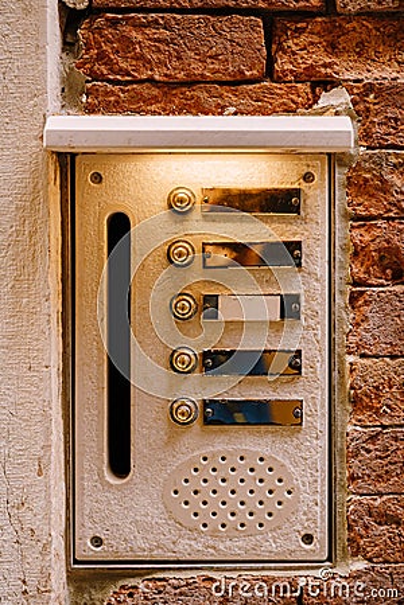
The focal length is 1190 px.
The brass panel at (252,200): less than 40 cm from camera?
no
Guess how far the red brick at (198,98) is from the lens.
~98.3 cm
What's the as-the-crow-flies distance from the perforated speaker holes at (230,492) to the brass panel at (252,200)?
~24.4 cm
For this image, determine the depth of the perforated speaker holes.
~98.9 cm
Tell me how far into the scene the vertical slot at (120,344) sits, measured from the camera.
~99.1 cm
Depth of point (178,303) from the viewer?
~98.4 cm
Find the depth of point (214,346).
~98.4 cm
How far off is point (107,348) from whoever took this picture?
~99.0 cm
